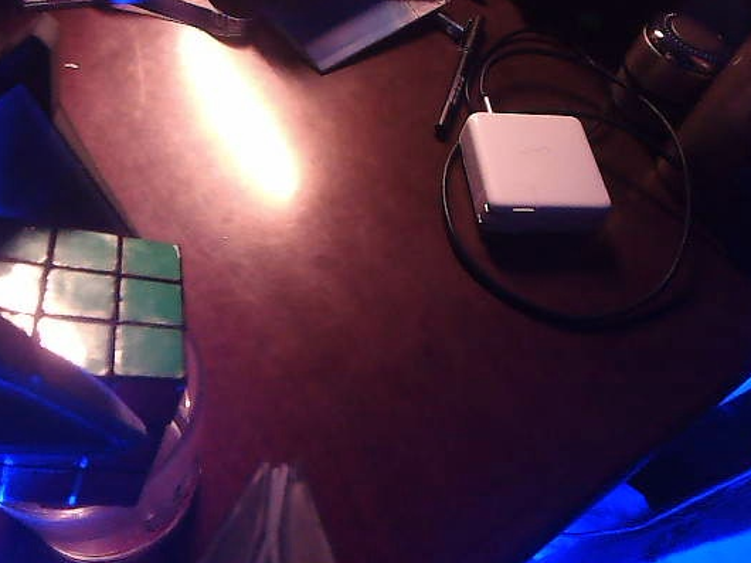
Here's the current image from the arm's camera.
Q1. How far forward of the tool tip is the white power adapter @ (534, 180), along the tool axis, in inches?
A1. Approx. 11.5 in.

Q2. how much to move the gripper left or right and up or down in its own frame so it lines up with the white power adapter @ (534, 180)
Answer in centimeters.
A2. Go 12.3 cm right and 10.4 cm down.

